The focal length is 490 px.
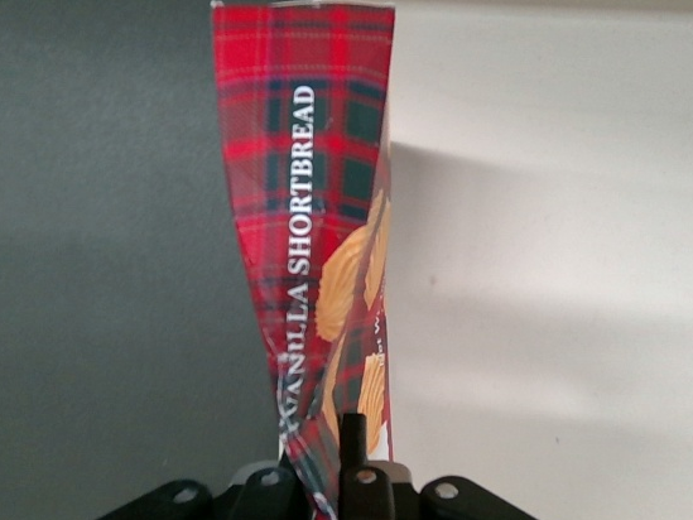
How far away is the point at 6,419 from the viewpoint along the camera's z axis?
0.244 meters

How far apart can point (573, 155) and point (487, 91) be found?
5.0cm

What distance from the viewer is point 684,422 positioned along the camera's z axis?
0.233m

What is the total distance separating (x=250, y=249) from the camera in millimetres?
120

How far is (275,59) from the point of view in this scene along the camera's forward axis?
122 mm

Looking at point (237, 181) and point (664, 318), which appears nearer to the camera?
point (237, 181)

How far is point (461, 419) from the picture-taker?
0.774ft

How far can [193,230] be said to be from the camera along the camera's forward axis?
0.235 meters

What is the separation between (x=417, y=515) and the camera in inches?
4.16

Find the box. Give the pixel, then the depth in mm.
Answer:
(316, 221), 121 mm

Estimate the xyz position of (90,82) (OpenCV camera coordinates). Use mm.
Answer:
(-118, -81, 231)

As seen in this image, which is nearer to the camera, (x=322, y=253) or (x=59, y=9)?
(x=322, y=253)

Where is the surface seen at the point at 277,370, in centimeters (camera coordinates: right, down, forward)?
(-1.6, 2.6, 11.5)

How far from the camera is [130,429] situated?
0.243 meters

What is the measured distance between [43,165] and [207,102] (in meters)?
0.083

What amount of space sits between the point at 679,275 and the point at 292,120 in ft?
0.679

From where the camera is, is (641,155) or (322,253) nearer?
(322,253)

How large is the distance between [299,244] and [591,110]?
0.174 m
